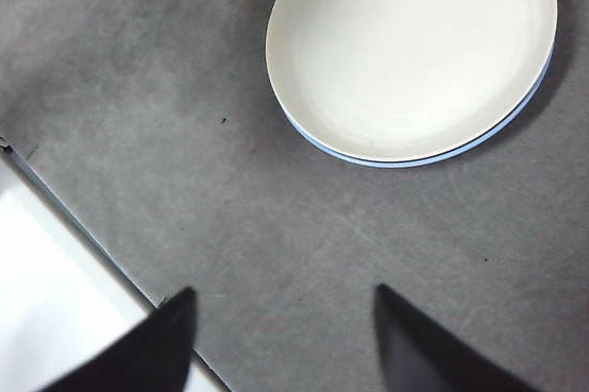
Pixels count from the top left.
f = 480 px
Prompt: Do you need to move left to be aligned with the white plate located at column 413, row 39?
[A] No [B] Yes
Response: A

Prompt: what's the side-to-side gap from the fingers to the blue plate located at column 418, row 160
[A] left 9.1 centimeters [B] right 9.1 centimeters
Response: B

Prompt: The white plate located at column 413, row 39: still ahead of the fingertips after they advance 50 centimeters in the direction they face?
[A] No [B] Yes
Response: A

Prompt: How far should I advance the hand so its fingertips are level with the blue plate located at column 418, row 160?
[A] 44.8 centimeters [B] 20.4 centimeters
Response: B

